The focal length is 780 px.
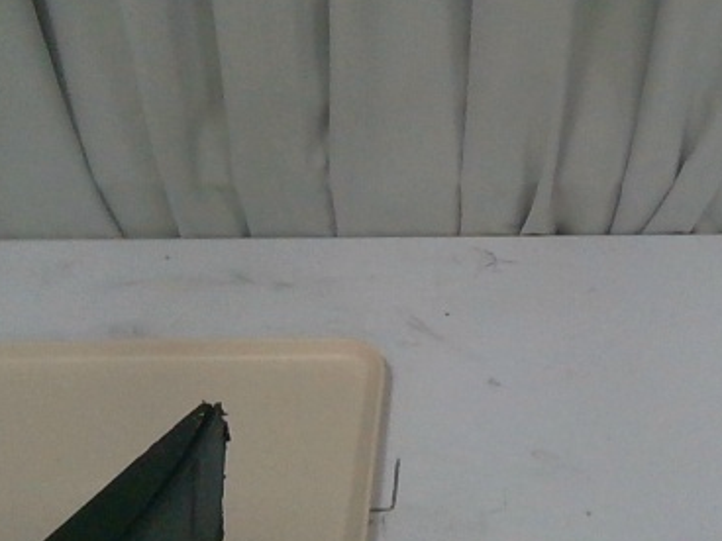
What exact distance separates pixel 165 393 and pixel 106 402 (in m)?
0.035

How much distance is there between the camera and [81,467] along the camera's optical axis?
1.494ft

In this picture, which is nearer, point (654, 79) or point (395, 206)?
point (654, 79)

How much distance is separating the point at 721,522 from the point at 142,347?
36.5cm

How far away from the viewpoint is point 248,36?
1.714 ft

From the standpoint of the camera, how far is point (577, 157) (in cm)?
56.8

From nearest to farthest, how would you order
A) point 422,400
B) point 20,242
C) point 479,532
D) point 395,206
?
point 479,532 < point 422,400 < point 395,206 < point 20,242

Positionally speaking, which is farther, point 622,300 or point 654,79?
point 622,300

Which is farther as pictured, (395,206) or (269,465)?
(395,206)

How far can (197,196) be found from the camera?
626mm

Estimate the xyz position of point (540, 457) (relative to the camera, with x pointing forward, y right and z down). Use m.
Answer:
(0.432, 0.100, 0.104)

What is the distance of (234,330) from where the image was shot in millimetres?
555

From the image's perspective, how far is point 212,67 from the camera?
0.558 metres

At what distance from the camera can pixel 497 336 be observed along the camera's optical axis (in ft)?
1.720

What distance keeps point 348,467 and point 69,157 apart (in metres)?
0.338

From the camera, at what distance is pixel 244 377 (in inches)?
20.01

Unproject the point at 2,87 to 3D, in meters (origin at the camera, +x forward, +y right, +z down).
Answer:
(0.576, -0.251, -0.131)

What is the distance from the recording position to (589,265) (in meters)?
0.585

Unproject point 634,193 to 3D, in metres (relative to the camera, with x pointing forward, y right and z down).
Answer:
(0.581, 0.211, -0.060)

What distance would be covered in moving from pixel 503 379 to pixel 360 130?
0.682ft

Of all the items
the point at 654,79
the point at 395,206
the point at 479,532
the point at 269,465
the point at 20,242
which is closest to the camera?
the point at 479,532

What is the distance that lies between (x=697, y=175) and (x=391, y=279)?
243 mm
